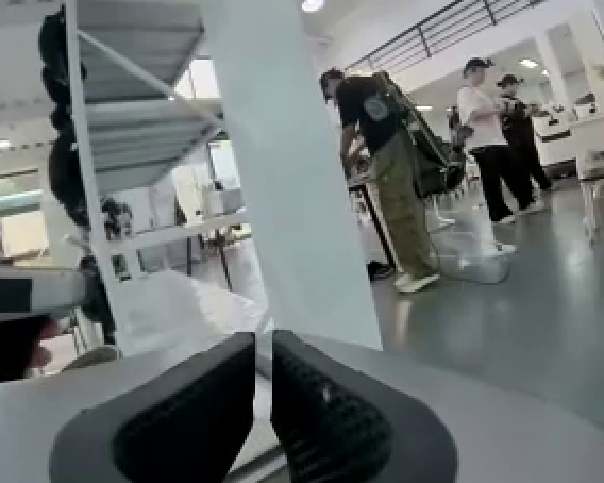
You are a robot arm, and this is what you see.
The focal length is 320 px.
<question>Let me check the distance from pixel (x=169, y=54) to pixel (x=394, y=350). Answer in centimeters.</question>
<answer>167 centimeters.</answer>
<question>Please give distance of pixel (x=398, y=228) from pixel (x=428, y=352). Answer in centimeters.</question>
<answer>80 centimeters.</answer>
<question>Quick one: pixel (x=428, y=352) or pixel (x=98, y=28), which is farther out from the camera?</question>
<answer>Pixel (x=428, y=352).</answer>
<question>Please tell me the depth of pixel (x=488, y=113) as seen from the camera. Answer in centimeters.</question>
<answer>268 centimeters.</answer>
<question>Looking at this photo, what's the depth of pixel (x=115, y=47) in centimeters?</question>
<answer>102 centimeters.</answer>
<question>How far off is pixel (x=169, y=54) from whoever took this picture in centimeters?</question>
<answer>123 centimeters.</answer>
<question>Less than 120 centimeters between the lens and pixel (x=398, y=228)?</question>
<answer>No.</answer>
